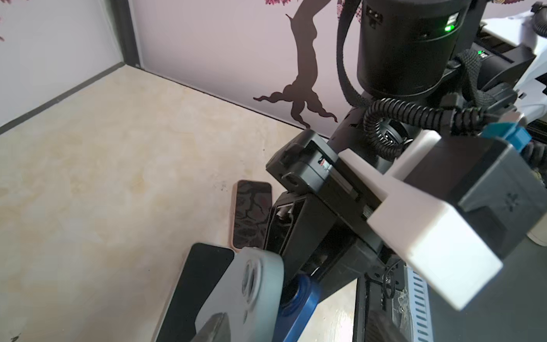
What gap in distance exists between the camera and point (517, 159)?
69mm

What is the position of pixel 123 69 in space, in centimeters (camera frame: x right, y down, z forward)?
(-39.7, -25.2, 74.6)

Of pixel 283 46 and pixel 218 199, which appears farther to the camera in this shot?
pixel 283 46

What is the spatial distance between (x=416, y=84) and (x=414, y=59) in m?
0.018

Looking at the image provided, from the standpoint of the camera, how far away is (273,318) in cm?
11.6

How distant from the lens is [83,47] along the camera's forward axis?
694 millimetres

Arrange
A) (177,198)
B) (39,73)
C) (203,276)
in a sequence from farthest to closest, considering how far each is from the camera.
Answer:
(39,73), (177,198), (203,276)

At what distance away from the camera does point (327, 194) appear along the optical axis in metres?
0.141

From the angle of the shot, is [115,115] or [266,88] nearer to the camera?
[115,115]

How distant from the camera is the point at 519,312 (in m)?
0.431

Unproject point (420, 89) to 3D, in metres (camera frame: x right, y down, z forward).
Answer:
(0.093, -0.047, 0.156)

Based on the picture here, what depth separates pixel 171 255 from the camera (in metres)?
0.423

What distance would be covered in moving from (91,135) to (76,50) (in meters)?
0.253

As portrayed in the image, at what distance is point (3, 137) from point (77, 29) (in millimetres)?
295

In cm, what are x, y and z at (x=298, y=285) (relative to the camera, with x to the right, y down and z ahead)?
(1.4, 5.7, 13.4)

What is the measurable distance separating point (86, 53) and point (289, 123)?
1.770ft

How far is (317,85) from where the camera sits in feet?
2.271

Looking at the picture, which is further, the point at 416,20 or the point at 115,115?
the point at 115,115

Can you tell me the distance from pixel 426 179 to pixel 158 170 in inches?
20.73

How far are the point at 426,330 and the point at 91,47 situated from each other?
0.940m

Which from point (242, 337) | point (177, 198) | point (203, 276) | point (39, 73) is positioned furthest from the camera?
point (39, 73)

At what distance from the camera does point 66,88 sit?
67.1 centimetres

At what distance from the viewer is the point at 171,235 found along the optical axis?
17.54 inches
